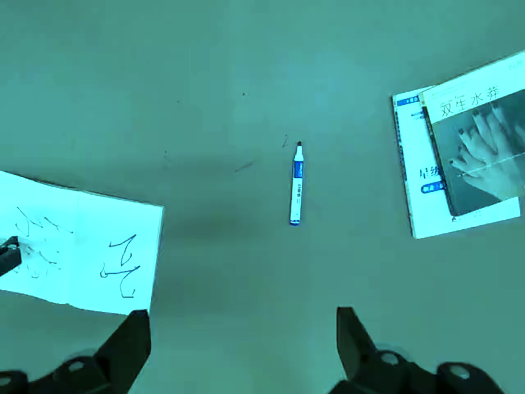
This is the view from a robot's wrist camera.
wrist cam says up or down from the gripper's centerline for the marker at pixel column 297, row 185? Up
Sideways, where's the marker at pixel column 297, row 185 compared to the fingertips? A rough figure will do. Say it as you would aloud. Six centimetres right
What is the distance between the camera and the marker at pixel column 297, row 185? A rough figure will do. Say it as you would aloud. Fifty-one centimetres
